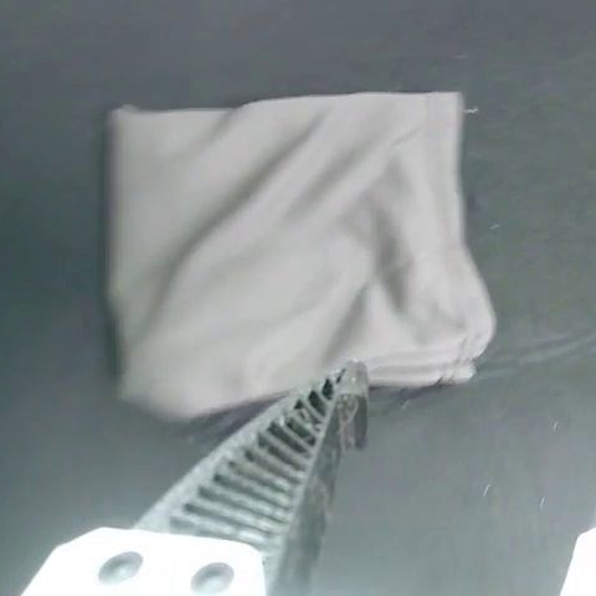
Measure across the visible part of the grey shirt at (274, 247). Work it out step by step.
Actual size ≈ 19.1 cm
Edges: (109, 268), (464, 224)
Size in pixels = √((464 − 109)² + (268 − 224)²) = 358 px
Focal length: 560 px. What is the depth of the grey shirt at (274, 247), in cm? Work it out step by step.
Depth = focal length × actual size / size in pixels = 560 × 19.1 / 358 = 29.9 cm
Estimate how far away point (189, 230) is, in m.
0.288
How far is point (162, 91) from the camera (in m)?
0.318
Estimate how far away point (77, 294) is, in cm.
29.8
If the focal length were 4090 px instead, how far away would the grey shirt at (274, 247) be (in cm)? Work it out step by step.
Depth = focal length × actual size / size in pixels = 4090 × 19.1 / 358 = 218.2 cm
